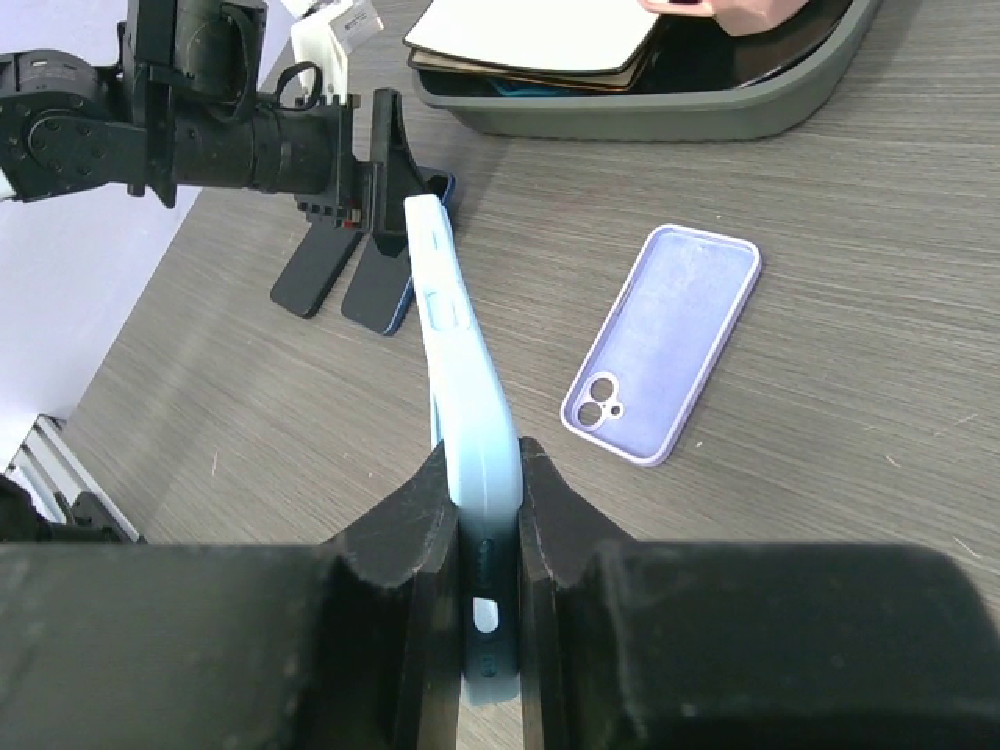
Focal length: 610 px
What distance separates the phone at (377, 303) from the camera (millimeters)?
Looks like 527mm.
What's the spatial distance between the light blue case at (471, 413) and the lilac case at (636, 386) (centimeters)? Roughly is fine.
I get 29cm.
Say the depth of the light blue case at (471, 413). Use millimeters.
Its depth is about 103mm.
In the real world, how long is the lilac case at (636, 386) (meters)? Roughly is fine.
Around 0.15m long.
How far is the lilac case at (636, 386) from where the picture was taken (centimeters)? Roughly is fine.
Estimated at 38cm.
